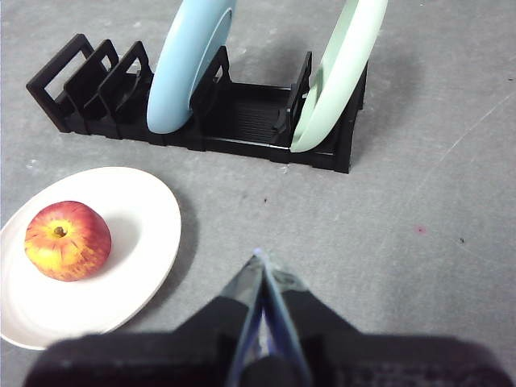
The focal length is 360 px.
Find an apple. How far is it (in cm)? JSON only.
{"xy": [67, 240], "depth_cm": 32.1}
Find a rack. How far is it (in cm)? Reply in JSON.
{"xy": [241, 120], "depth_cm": 47.6}
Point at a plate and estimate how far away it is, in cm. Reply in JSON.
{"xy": [136, 234], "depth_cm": 39.2}
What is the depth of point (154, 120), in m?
0.374
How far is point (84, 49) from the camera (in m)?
0.525
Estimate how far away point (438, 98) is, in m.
0.460
